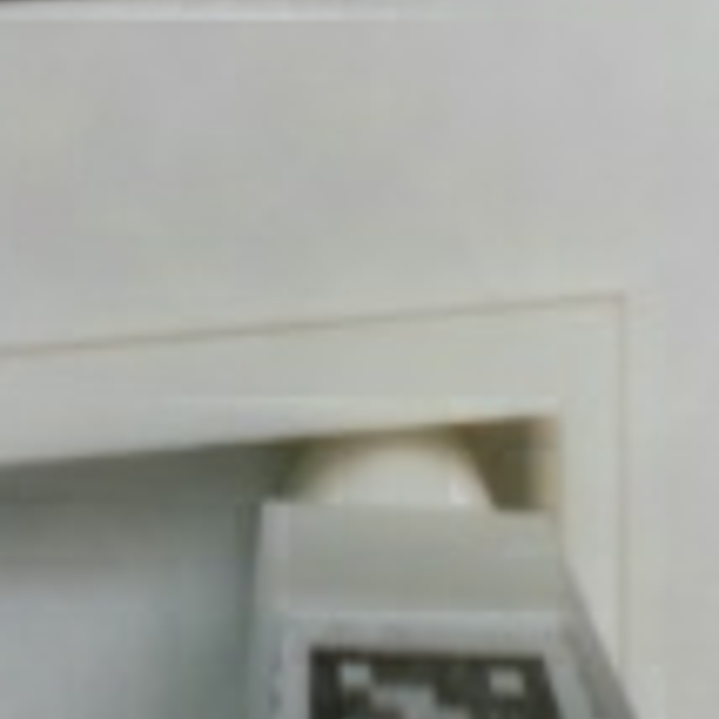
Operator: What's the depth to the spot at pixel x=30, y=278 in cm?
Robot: 11.2 cm
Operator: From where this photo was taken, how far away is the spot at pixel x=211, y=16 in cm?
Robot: 11.1 cm
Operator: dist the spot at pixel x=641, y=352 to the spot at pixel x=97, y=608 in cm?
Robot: 7.3 cm
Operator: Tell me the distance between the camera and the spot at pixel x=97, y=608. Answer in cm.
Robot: 14.2 cm
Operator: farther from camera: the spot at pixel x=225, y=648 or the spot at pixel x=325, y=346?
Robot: the spot at pixel x=225, y=648
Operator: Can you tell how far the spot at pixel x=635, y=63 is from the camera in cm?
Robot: 11.3 cm
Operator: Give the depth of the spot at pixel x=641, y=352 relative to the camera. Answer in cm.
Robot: 11.5 cm
